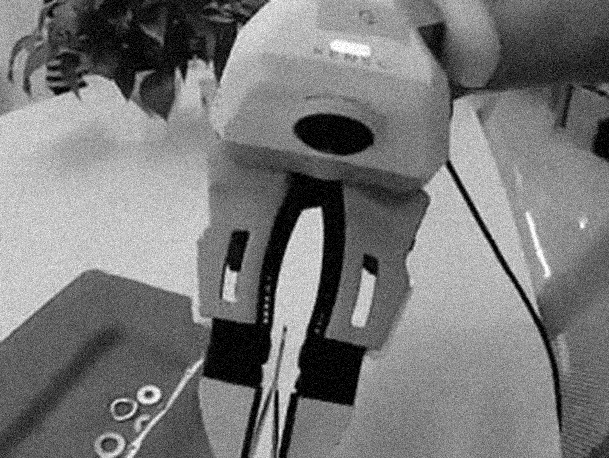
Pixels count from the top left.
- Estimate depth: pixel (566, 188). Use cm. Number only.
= 327.8
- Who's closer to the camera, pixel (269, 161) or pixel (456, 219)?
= pixel (269, 161)
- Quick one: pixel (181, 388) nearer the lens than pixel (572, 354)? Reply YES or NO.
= YES
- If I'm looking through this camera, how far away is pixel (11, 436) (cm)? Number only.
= 20.2
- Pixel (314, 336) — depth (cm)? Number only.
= 15.5
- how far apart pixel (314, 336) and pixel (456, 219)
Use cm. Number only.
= 42.6
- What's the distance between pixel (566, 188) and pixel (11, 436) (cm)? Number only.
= 394.6
